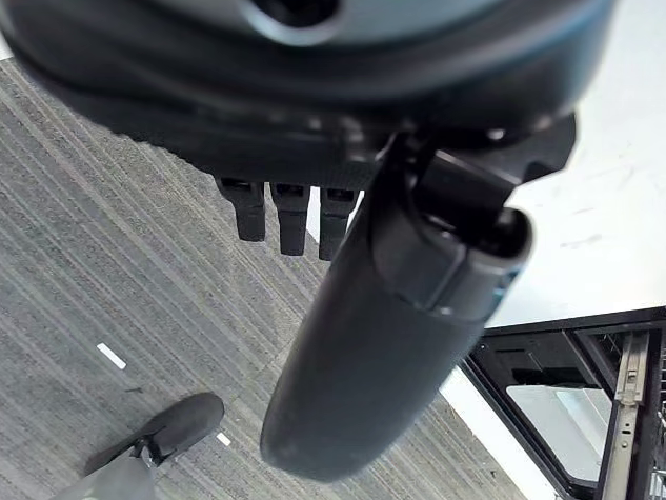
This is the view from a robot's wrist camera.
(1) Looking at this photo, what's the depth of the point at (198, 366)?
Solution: 56.1 cm
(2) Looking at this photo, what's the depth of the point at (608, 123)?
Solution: 29.2 cm
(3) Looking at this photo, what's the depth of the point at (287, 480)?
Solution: 59.7 cm
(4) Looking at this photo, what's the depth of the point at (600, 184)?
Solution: 32.8 cm
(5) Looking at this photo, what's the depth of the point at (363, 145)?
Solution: 5.6 cm
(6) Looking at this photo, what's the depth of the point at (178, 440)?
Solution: 51.3 cm
